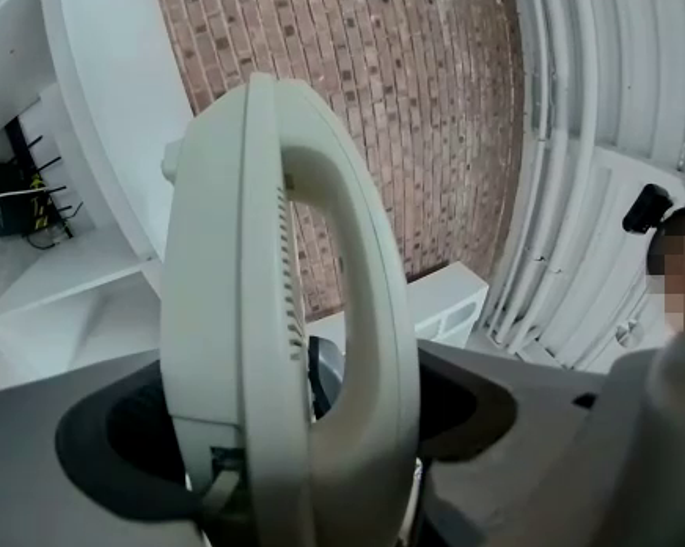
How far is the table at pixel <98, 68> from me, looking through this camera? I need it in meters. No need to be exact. 0.12 m
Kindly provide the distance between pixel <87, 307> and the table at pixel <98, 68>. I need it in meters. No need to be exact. 0.88 m
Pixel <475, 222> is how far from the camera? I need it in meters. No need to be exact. 1.46 m
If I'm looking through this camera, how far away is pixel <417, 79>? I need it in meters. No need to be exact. 0.80 m
